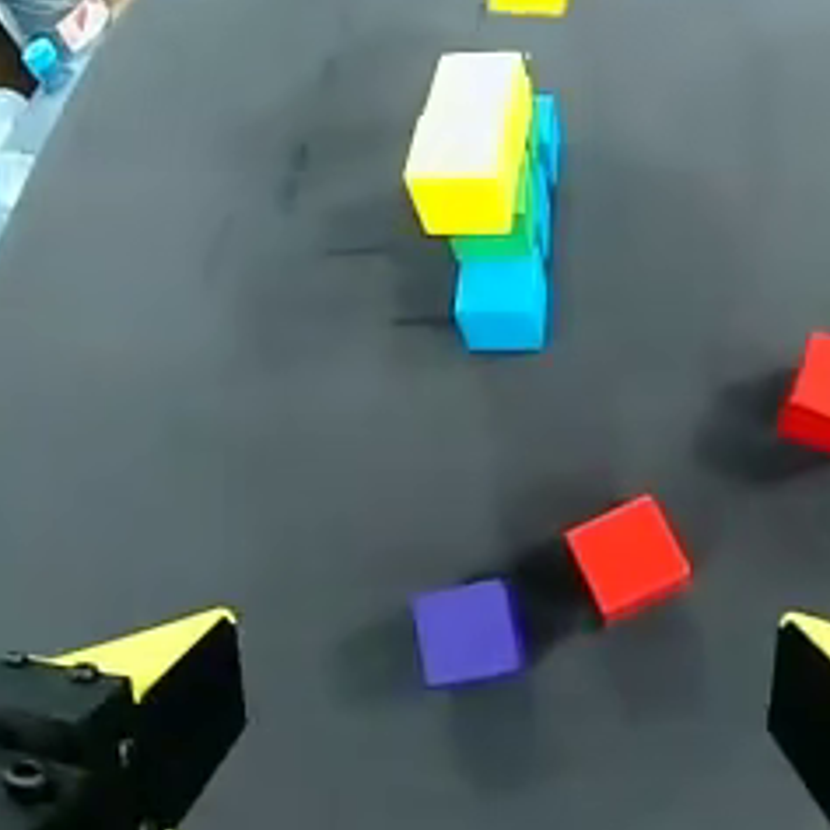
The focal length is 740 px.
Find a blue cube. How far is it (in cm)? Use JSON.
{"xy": [495, 288], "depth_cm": 27.3}
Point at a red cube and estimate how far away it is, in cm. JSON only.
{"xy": [628, 551], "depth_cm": 22.5}
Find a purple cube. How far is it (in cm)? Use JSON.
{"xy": [464, 628], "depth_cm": 22.0}
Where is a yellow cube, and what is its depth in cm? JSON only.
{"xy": [474, 131], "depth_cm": 23.4}
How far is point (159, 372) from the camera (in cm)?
31.9
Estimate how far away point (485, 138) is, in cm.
23.1
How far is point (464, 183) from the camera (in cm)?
22.7
